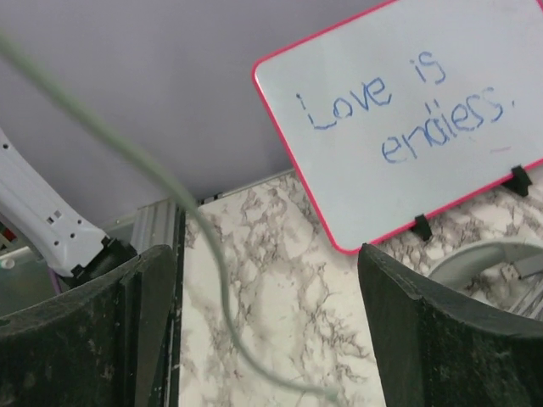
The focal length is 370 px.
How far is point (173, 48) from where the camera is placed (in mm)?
621

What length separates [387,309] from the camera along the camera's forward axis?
10.6cm

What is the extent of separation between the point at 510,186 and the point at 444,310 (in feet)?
1.712

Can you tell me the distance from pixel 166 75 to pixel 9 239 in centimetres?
230.4

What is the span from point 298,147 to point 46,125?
0.474m

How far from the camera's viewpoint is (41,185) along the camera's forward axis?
0.407 metres

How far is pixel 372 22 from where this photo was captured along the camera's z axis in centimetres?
51.8

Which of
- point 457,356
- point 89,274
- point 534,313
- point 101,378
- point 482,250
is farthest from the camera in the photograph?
point 89,274

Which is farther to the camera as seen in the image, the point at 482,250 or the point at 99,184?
the point at 99,184

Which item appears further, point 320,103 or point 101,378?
point 320,103

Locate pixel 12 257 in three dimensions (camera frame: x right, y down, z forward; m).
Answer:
(-0.565, 0.117, 0.802)

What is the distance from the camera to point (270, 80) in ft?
1.686

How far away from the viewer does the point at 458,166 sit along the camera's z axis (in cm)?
49.6

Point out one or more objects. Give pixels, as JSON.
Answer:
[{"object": "mint cable", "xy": [86, 115]}]

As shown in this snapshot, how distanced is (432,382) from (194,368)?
0.441 m

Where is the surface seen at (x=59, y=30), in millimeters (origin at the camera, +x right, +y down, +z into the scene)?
(-334, -274, 582)

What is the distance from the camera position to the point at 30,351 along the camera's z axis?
6.4cm

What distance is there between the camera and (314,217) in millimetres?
602
